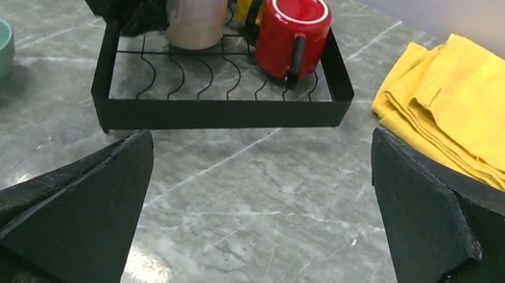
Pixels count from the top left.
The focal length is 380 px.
Compared with the left side of the image, does the right side show less or more of the yellow cloth seen at (454, 100)? -> more
If you stood behind the camera looking the way it points, which hand would be on the side of the yellow cloth seen at (454, 100): left or right? -> right
Hit the dish rack seen at (154, 85) from its left side, as seen in the image: would it move toward the picture's middle? -> yes
